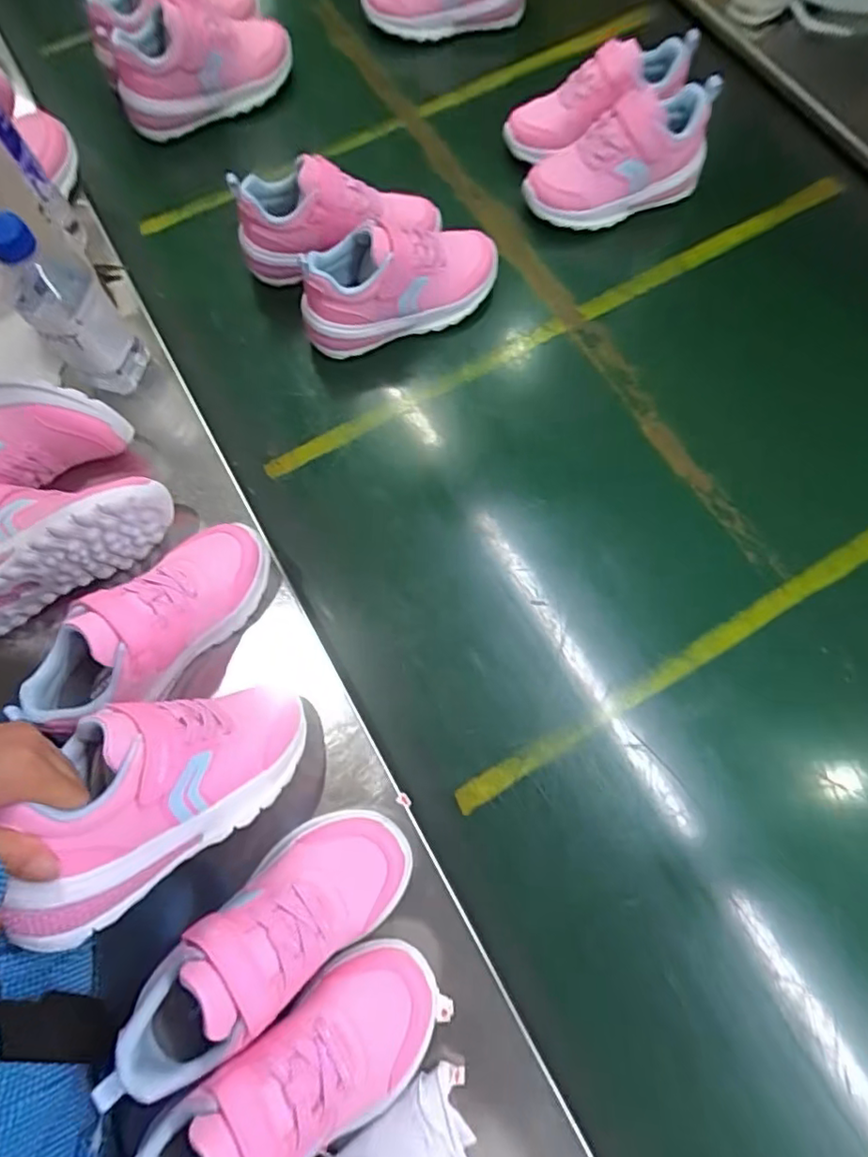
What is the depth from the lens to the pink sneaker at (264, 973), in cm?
38.4
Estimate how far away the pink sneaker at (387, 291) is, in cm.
59.9
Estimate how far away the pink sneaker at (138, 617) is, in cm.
44.4
